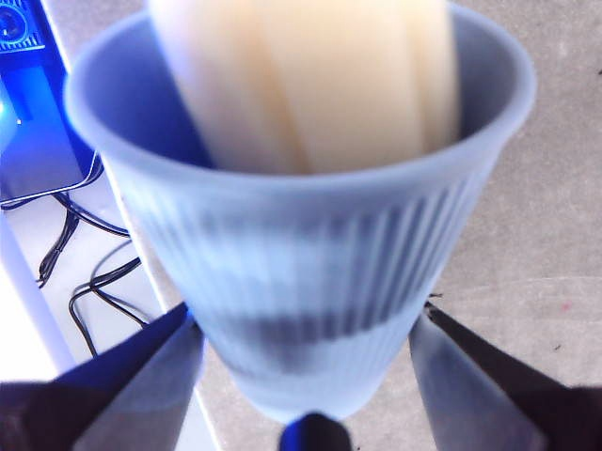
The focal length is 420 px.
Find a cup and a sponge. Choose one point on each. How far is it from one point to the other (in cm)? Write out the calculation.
Cup: pixel (301, 272), depth ≈ 7.5 cm
Sponge: pixel (310, 76), depth ≈ 10.4 cm
Offset in the image plane ≈ 4.5 cm
Depth offset = 10.4 − 7.5 = 2.9 cm
Total distance = √(offset in the image plane² + depth offset²) = √(4.5² + 2.9²) = 5.4 cm
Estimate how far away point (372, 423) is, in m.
0.28
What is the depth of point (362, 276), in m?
0.08
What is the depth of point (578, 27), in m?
0.21
